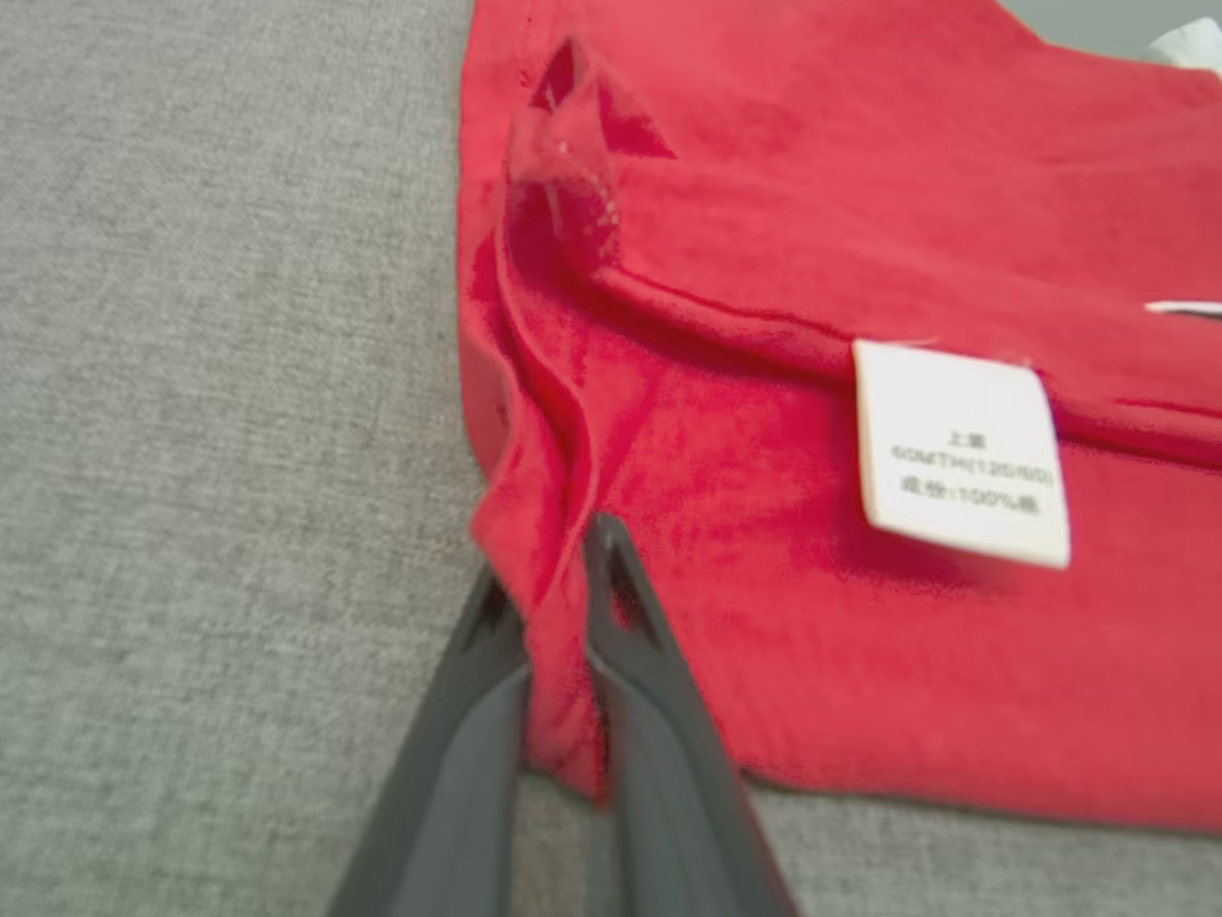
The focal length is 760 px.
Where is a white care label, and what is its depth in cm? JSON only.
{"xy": [956, 438], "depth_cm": 10.3}
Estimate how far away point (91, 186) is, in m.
0.12
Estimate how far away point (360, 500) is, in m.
0.10
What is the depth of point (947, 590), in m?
0.10
